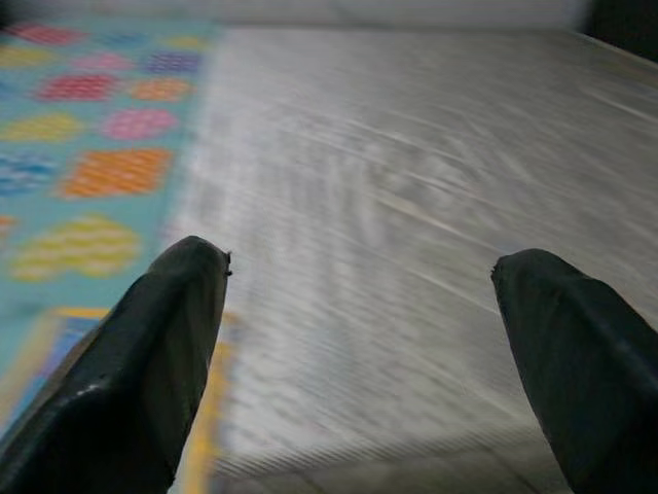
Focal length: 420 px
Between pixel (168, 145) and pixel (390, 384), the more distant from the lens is pixel (168, 145).
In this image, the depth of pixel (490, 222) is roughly 21.7 inches.
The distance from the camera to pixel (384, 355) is 15.0 inches.
